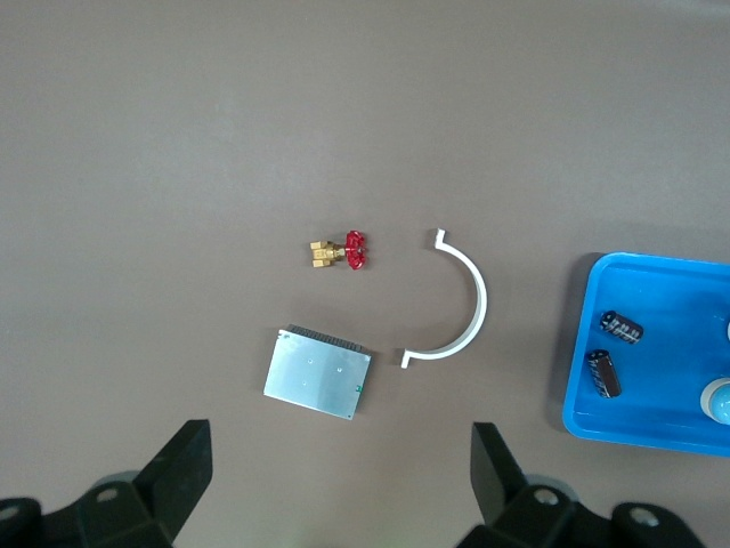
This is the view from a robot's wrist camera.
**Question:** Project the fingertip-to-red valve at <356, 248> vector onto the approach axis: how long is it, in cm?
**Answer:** 42.0 centimeters

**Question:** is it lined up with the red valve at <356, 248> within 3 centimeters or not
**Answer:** no

